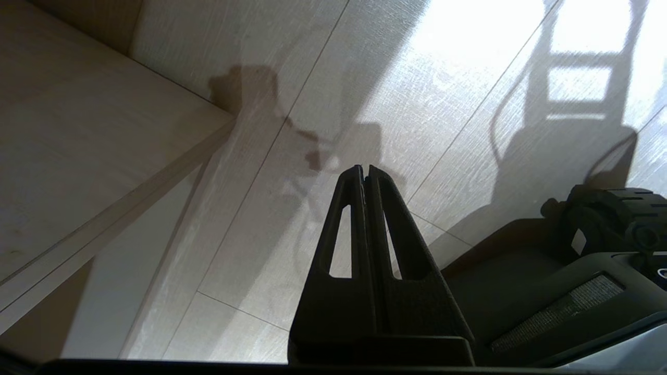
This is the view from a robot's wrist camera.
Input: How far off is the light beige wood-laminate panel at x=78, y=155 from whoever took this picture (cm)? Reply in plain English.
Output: The camera is separated from the light beige wood-laminate panel at x=78, y=155 by 20.8 cm.
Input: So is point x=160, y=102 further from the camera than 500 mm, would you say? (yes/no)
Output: No
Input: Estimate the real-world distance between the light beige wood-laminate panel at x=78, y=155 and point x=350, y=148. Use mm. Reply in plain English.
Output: Taking depth into account, the light beige wood-laminate panel at x=78, y=155 and point x=350, y=148 are 294 mm apart.
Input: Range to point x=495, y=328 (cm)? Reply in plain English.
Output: In camera coordinates, point x=495, y=328 has a depth of 32.4 cm.
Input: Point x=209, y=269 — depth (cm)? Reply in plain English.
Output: From the lens, point x=209, y=269 is about 52.5 cm away.
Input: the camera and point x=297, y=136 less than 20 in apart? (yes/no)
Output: Yes
